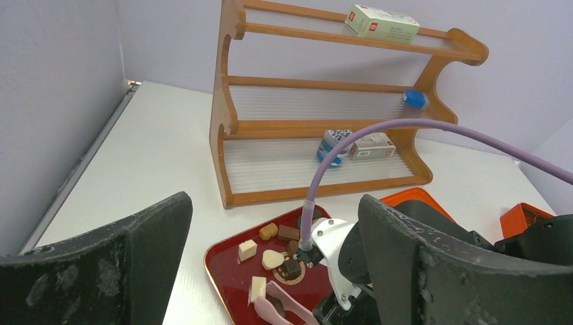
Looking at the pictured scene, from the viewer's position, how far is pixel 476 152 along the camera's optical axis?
2.880ft

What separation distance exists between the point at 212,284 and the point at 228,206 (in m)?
0.13

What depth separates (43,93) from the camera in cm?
42.5

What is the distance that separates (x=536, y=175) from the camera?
34.29 inches

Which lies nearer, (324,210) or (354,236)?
(354,236)

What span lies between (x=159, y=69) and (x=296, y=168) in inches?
16.12

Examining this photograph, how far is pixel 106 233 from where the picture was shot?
90mm

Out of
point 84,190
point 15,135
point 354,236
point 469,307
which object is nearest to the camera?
point 469,307

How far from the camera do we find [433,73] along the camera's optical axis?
0.66 meters

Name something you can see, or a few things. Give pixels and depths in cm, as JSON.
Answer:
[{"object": "dark red tray", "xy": [230, 277], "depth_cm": 43.8}]

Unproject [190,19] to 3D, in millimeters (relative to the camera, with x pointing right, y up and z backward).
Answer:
(-202, 307, -617)

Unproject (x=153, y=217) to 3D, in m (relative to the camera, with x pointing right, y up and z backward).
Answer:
(-0.049, -0.019, -0.107)

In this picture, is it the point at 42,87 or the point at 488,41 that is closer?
the point at 42,87

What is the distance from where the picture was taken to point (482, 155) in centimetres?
87.4

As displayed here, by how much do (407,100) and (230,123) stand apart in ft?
1.35

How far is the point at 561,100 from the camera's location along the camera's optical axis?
2.516ft

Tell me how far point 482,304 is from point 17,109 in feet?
1.71

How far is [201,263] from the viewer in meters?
0.44
